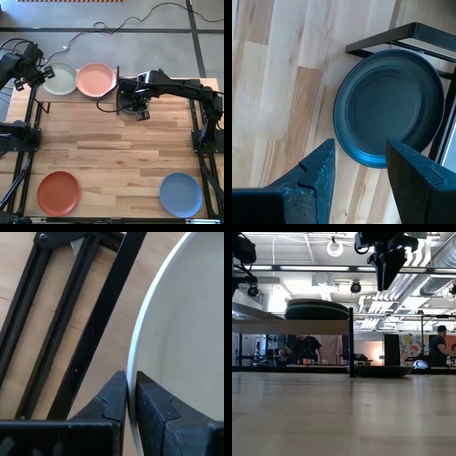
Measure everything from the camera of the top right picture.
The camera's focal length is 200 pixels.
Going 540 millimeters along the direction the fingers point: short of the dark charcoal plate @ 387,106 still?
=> nope
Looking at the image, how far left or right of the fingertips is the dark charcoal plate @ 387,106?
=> right by 6.5 centimeters
